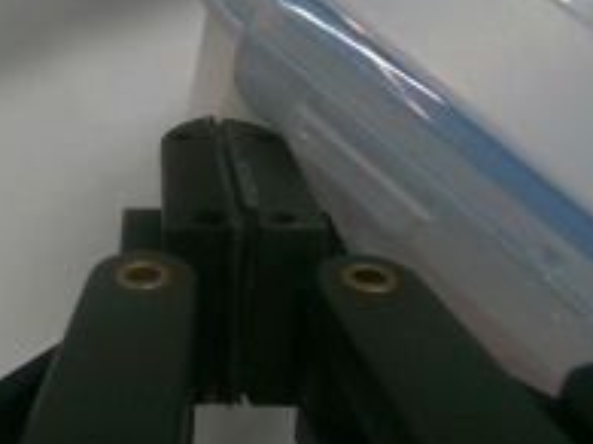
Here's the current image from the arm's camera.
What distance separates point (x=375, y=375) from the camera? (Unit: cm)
6.5 cm.
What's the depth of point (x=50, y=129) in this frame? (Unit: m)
0.134 m.
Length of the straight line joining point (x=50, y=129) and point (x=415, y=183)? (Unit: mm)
79 mm.
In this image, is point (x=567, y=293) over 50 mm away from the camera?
Yes.
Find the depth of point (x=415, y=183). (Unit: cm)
9.9 cm.
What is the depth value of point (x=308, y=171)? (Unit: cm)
11.1 cm.
